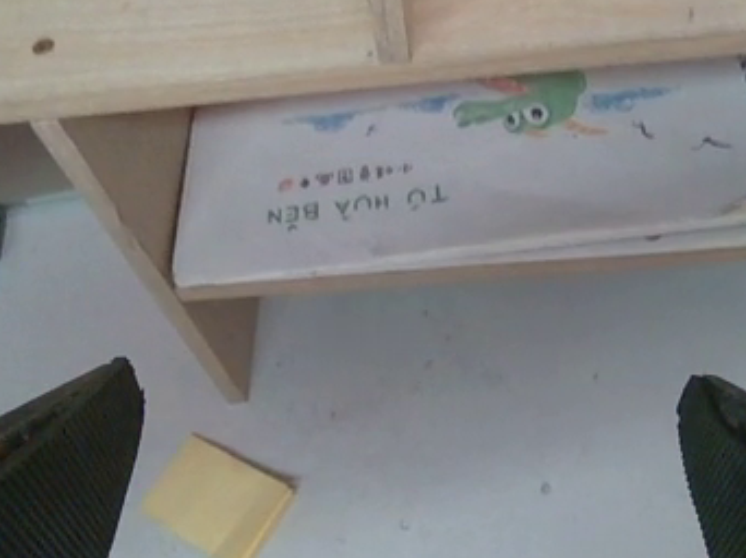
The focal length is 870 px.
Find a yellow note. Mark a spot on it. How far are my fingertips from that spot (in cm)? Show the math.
Where the fingertips would meet: at (409, 389), depth ≈ 14.9 cm
Yellow note: at (219, 502), depth ≈ 47.1 cm
Forward = object depth − fingertip depth = 47.1 − 14.9 = 32.2 cm
Right of the fingertips ≈ -10.7 cm
Down from the fingertips ≈ 10.0 cm
Straight-line distance = √(forward² + right² + down²) = √(32.2² + (-10.7)² + 10.0²) = 35.4 cm
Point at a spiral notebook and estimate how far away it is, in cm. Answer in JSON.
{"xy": [642, 158], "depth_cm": 39.1}
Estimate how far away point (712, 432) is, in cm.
13.6
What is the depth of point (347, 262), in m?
0.386
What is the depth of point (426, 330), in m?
0.519
